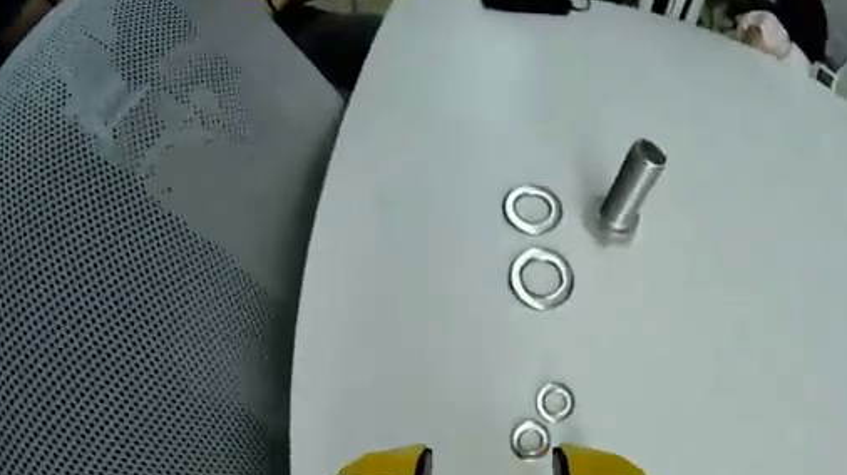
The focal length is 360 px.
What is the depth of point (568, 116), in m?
0.25
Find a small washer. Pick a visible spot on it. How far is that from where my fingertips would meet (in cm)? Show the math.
Where the fingertips would meet: at (505, 436), depth: about 12.8 cm
Small washer: at (534, 193), depth: about 21.4 cm
Forward = object depth - fingertip depth = 21.4 - 12.8 = 8.6 cm
Right of the fingertips: about 2.5 cm
Down from the fingertips: about -11.7 cm
Total distance = sqrt(forward^2 + right^2 + down^2) = sqrt(8.6^2 + 2.5^2 + (-11.7)^2) = 14.7 cm
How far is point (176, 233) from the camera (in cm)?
13.6
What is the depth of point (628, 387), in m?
0.17
